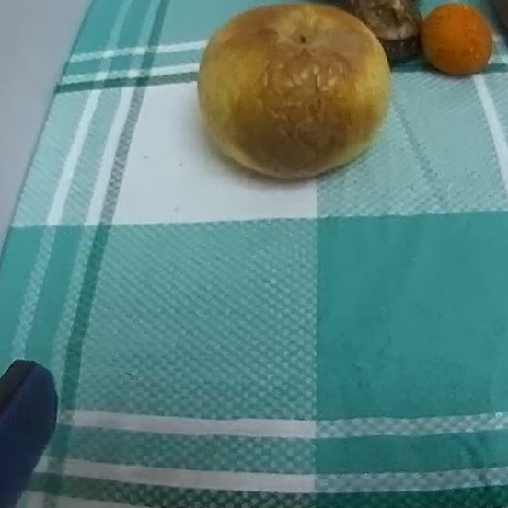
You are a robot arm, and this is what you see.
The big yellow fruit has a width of 6.4 cm.
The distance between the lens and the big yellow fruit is 17.4 cm.
